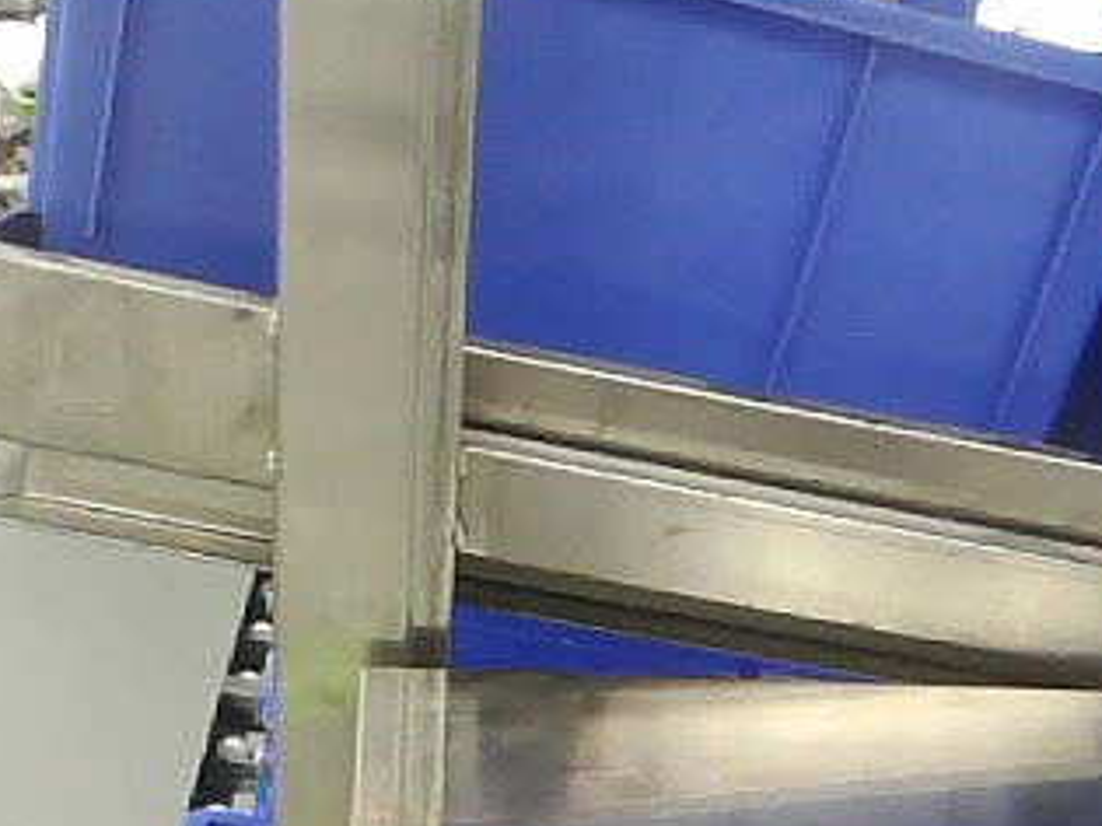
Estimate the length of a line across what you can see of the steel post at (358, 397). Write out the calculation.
Actual size: about 5.9 cm
Opposite edges: (279, 397), (461, 399)
Apparent size = sqrt((461 - 279)^2 + (399 - 397)^2) = 182 px
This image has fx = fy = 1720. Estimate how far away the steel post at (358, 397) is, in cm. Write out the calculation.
Depth = focal length * actual size / apparent size = 1720 * 5.9 / 182 = 55.8 cm
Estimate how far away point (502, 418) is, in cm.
63.0
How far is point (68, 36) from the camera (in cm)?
66.2
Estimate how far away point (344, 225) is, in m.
0.55
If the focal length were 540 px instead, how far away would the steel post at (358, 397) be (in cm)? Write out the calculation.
Depth = focal length * actual size / apparent size = 540 * 5.9 / 182 = 17.5 cm
